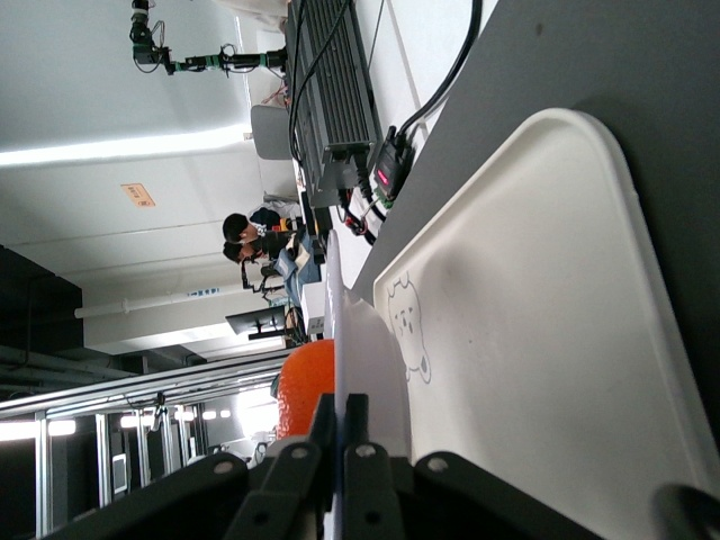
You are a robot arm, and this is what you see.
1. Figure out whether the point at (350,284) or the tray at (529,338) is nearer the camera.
The tray at (529,338)
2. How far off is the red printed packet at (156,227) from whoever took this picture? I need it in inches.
Not in the image
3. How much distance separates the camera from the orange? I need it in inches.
7.3 in
